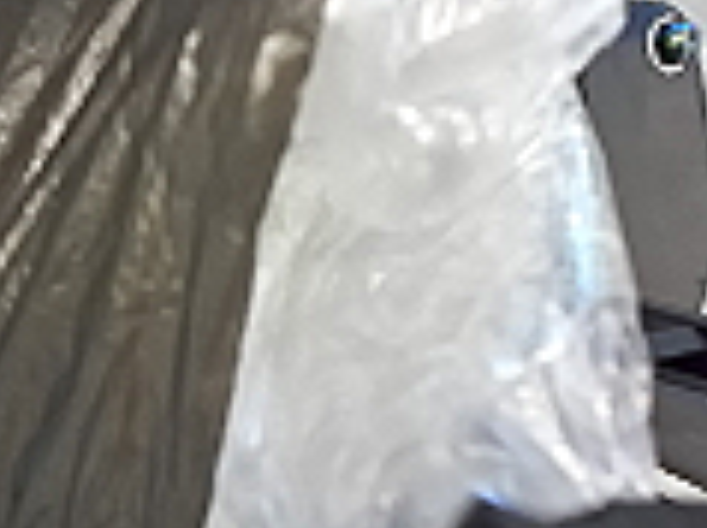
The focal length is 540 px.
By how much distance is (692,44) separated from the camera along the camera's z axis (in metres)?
0.55

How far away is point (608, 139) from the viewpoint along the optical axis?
1.719 ft

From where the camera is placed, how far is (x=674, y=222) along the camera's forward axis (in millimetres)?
572

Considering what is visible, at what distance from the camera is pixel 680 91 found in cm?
56.3

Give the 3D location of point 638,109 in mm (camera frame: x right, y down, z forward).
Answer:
(272, -148, 540)

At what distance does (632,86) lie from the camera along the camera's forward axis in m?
0.54

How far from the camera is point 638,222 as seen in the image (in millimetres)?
542

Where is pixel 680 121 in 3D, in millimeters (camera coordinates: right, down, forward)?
(325, -143, 567)

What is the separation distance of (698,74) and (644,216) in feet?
0.52

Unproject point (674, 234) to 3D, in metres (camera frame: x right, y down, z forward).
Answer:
(0.322, -0.030, 0.573)

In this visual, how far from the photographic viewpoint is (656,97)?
1.805ft

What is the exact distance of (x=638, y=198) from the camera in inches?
21.32

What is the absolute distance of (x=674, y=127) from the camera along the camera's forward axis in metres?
0.56
